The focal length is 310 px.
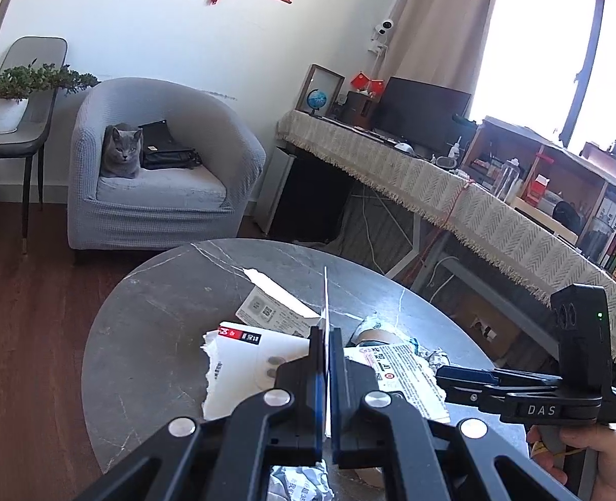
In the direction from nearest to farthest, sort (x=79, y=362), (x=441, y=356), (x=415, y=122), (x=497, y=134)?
1. (x=441, y=356)
2. (x=79, y=362)
3. (x=497, y=134)
4. (x=415, y=122)

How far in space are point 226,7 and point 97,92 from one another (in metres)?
0.77

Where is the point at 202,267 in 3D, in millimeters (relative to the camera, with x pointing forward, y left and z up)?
(355, 126, -19)

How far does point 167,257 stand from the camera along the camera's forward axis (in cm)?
34.4

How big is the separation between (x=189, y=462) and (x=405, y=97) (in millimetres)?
1838

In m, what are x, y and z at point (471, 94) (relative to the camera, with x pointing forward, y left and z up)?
(1.223, -0.781, 0.764)

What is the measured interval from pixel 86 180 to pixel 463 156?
1403 millimetres

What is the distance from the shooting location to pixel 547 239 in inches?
26.12

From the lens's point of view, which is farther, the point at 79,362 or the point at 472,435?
the point at 79,362

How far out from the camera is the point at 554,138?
101.5cm

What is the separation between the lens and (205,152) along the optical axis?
120.9cm

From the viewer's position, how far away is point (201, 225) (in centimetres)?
108.9

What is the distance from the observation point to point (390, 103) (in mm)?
1635

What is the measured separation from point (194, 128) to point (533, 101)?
157.7cm

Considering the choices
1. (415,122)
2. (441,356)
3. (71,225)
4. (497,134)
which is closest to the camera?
(441,356)

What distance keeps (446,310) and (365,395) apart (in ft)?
4.29

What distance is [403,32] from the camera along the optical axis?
5.056 feet

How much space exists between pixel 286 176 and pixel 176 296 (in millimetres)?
1370

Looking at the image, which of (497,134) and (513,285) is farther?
(497,134)

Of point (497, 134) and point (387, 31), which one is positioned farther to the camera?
point (387, 31)

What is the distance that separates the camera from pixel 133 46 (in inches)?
41.04

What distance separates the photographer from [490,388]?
17.2 centimetres

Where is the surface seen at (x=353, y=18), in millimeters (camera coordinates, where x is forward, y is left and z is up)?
(1484, -249, 1400)
